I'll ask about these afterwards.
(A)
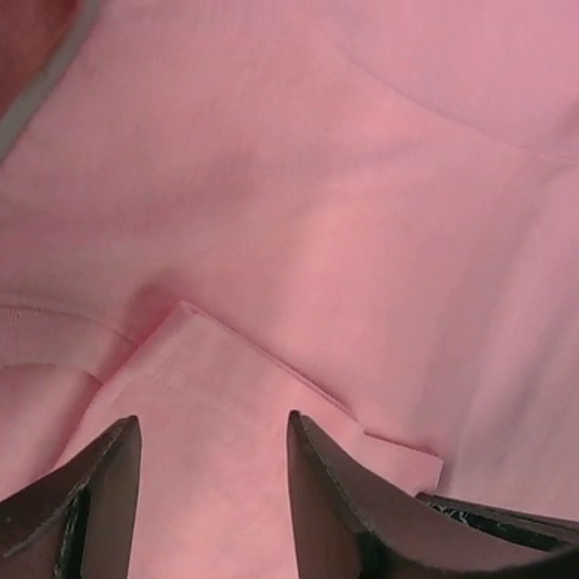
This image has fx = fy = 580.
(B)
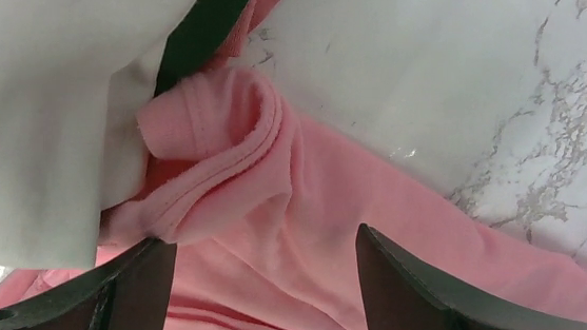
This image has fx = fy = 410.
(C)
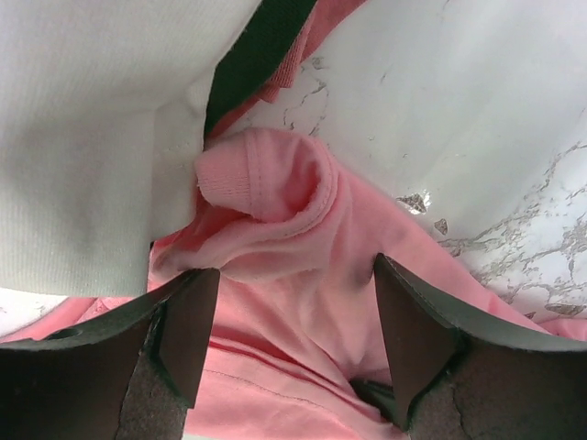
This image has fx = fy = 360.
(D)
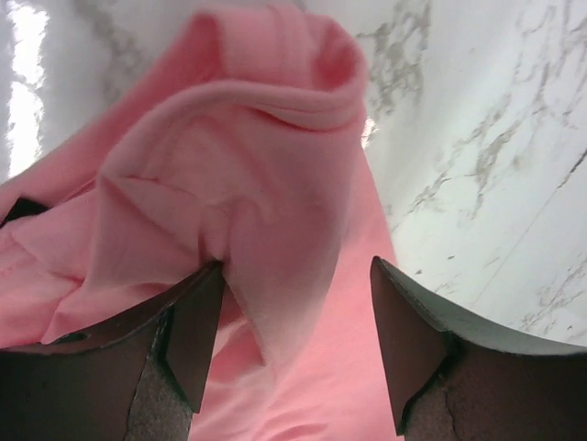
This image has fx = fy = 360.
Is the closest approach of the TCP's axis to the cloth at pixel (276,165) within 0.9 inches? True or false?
False.
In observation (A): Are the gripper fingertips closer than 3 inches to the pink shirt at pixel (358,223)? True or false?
False.
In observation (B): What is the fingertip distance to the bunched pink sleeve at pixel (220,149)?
1.6 inches.
